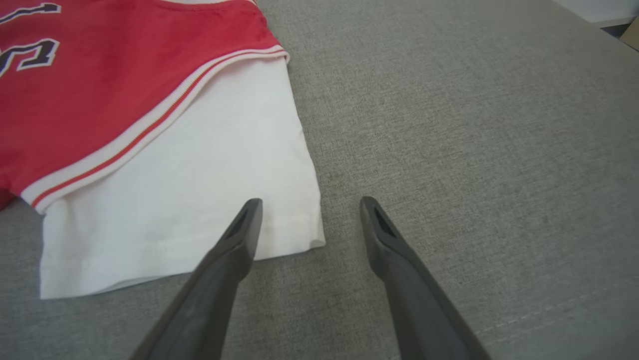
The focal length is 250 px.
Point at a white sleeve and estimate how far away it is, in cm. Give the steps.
Pixel: (189, 190)
Endpoints: (58, 199), (307, 149)
Size in pixels = √((307 − 58)² + (199 − 149)²) = 254 px
True size ≈ 12.6 cm
Distance = focal length × true size / size in pixels = 250 × 12.6 / 254 = 12.4 cm
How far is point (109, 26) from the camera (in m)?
0.161
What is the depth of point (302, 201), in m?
0.117
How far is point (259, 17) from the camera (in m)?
0.173
